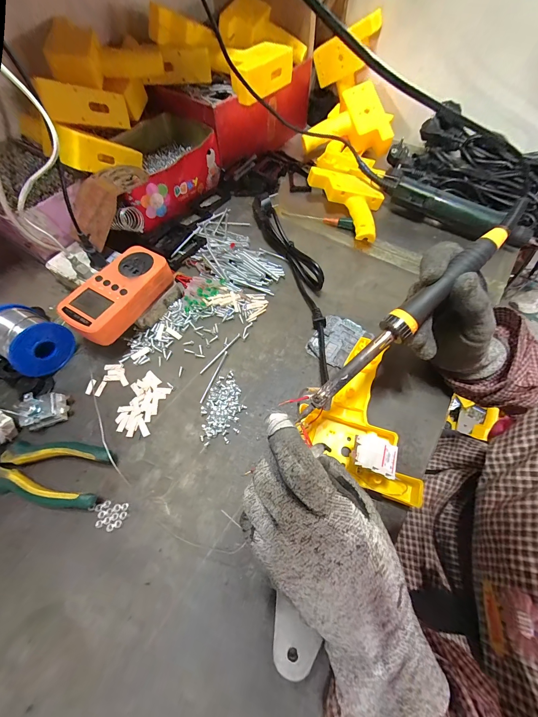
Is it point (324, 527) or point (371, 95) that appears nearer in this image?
point (324, 527)

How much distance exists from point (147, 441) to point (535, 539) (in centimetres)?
35.0

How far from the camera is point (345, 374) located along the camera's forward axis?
0.219 meters

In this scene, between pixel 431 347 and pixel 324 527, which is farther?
pixel 431 347

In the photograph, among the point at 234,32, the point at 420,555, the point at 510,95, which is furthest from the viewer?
the point at 234,32

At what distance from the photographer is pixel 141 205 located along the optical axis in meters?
0.411

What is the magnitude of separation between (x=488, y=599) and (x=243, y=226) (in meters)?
0.542

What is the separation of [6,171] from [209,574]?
66.0 cm

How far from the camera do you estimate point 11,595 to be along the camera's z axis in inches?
9.09

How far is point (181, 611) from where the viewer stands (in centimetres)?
22.4

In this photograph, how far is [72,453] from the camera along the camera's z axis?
0.264 meters

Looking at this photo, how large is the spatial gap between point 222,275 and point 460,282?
29.4 centimetres

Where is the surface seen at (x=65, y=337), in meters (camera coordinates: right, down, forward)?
(-0.244, -0.025, 0.323)

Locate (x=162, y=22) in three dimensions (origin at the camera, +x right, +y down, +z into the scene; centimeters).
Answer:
(-17.7, -56.1, 44.7)

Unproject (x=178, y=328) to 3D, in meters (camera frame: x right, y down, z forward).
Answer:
(-0.120, -0.040, 0.359)

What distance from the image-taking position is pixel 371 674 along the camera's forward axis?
0.146 metres

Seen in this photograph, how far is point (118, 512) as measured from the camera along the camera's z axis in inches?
10.12

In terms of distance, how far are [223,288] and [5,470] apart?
0.307m

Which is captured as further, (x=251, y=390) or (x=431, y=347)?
(x=251, y=390)

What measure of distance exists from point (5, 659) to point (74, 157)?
533 mm

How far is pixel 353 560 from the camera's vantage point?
0.449 ft

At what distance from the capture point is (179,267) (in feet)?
1.352

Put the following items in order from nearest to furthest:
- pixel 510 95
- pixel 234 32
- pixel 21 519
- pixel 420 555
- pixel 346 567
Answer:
pixel 346 567, pixel 21 519, pixel 420 555, pixel 510 95, pixel 234 32
